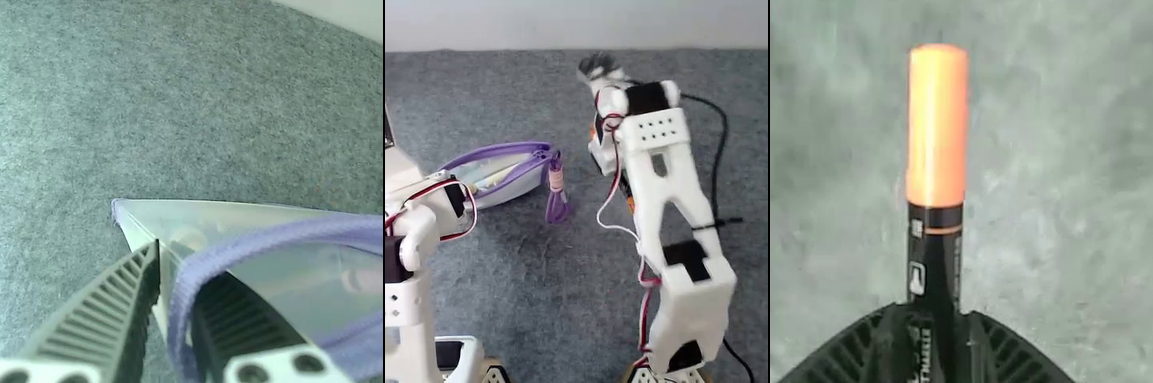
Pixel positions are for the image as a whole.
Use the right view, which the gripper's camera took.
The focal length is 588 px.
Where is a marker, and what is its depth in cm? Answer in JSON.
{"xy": [936, 178], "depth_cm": 12.0}
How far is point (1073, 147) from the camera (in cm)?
21.8
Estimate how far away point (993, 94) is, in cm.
21.1
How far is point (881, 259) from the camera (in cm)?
22.7
